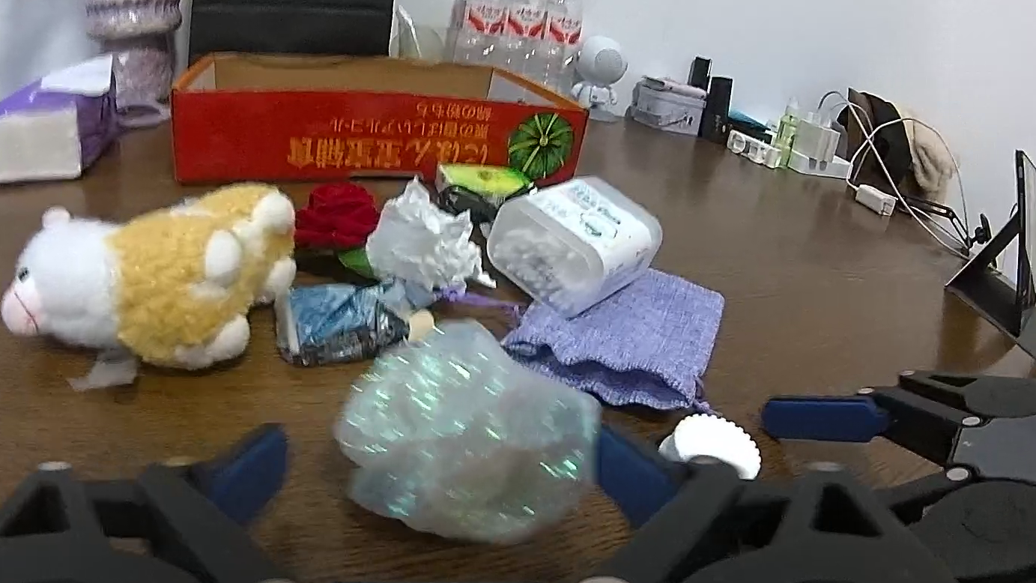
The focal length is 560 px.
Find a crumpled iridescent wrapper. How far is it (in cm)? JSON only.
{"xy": [468, 441], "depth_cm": 13.2}
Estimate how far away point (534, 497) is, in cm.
13.4
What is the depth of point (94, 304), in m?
0.182
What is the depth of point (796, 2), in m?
0.843
